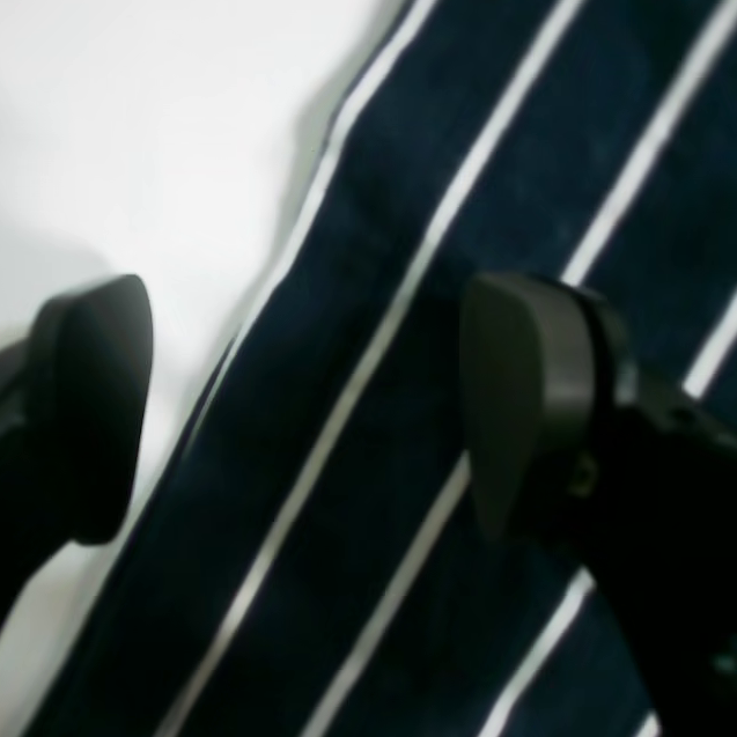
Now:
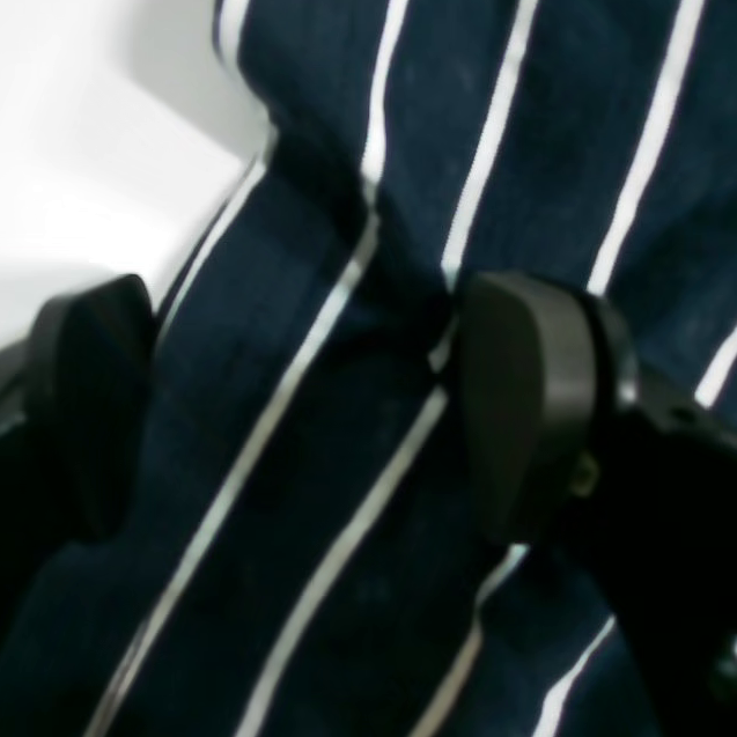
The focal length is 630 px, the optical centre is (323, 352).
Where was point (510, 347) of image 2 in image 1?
on the gripper
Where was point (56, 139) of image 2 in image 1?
[241, 182]
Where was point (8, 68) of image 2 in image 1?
[210, 115]
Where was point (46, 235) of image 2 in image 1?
[221, 265]
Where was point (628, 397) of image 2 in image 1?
on the gripper
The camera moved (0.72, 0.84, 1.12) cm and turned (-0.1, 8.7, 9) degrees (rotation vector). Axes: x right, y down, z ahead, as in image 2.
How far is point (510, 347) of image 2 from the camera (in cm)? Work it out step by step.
Same point in image 1: it moves with the camera, so can't triangulate
Depth ≈ 8.6 cm
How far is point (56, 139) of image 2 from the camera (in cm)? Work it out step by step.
Same point in image 1: (241, 182)
Lens distortion: small
Without the rotation = (241, 182) rotated by (0.1, -8.7, -9) degrees = (114, 198)
Parallax in y = 198 - 139 = 59 px
Pixels from centre = 198 - 352 = -154 px
Depth = (focal length * move down - pixels from centre * move ahead) / parallax = (630 * 0.84 - (-154) * 1.12) / 59 = (529.2 - (-172.48)) / 59 = 701.68 / 59 = 11.9 cm
